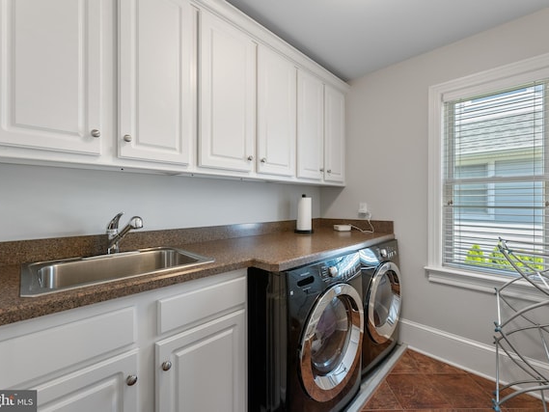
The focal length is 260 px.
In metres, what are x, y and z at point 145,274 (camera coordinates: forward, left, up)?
(0.97, 0.48, -0.26)

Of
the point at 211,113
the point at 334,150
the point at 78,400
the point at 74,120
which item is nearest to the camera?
the point at 78,400

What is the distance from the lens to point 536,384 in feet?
5.20

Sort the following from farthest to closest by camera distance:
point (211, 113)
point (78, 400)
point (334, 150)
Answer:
point (334, 150)
point (211, 113)
point (78, 400)

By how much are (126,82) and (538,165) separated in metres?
2.39

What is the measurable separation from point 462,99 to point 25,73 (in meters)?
2.50

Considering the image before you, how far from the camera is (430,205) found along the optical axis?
6.53 feet

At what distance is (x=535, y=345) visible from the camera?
1591 millimetres

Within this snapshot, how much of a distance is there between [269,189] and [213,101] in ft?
3.16

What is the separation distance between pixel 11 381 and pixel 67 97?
952 mm

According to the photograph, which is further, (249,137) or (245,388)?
(249,137)

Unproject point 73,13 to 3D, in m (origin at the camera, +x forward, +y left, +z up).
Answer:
(1.02, 0.79, 0.76)

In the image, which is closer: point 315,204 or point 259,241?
point 259,241

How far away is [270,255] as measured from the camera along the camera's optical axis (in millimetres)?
1305

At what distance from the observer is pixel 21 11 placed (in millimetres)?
918

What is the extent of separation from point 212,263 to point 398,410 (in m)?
1.41

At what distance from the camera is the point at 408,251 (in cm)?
213

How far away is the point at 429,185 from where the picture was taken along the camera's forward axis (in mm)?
1993

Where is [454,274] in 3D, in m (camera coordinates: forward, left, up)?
(1.88, -1.34, -0.51)

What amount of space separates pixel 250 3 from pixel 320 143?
3.59 ft

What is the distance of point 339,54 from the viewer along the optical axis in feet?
6.75

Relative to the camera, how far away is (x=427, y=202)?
2012mm

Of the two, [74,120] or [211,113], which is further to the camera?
[211,113]
